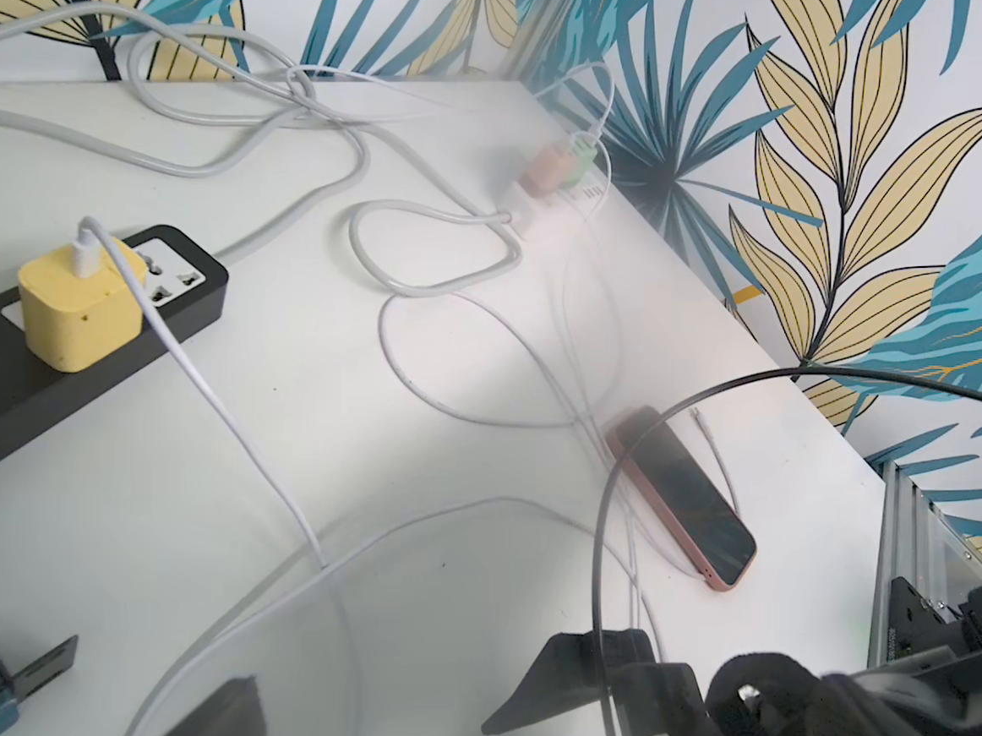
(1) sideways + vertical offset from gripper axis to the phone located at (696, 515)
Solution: right: 13 cm; down: 22 cm
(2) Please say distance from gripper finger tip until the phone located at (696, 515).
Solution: 40 cm
